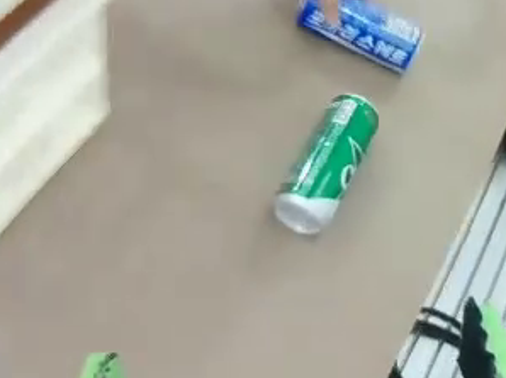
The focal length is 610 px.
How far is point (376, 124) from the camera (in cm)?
57.9
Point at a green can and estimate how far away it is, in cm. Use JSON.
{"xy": [328, 165], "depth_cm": 53.3}
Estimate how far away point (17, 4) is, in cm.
32.8
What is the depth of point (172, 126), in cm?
55.9
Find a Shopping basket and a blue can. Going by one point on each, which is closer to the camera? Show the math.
Shopping basket: pixel (24, 80), depth ≈ 36.0 cm
Blue can: pixel (360, 33), depth ≈ 63.8 cm
Compare the depths: 36.0 < 63.8
Closer: Shopping basket
